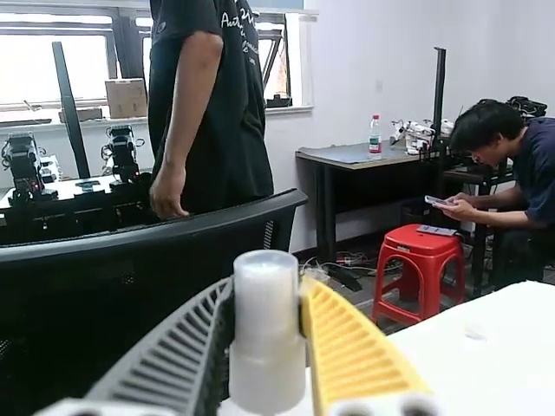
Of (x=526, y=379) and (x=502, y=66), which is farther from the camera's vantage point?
(x=502, y=66)

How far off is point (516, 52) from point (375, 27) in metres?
0.900

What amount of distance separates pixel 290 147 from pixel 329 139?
26.3cm

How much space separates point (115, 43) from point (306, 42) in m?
0.953

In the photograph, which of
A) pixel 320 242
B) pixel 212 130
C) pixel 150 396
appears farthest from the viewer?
pixel 320 242

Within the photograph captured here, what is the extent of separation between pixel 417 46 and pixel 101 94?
181.5 centimetres

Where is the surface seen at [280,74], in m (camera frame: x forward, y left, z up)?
(2.116, -0.012, 0.727)

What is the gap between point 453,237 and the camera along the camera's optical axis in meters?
1.637

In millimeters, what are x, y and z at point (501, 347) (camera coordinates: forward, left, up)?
(475, -270, -167)

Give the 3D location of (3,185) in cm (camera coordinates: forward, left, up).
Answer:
(156.5, 109.7, 9.9)

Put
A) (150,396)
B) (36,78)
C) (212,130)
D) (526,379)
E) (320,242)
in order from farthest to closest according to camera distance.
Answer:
(320,242) → (36,78) → (212,130) → (526,379) → (150,396)

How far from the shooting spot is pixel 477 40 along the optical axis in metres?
2.492

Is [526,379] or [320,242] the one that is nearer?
[526,379]

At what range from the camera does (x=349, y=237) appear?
2362mm

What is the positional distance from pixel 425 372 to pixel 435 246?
1197 millimetres

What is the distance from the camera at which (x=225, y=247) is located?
448 millimetres

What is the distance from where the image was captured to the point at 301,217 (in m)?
2.263

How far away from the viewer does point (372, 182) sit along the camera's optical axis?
228.6 cm

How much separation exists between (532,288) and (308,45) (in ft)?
5.979

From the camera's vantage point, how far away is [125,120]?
5.840 ft

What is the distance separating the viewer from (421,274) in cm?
158.6

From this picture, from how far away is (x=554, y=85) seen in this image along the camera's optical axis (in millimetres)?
2217

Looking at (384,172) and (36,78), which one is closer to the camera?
(36,78)
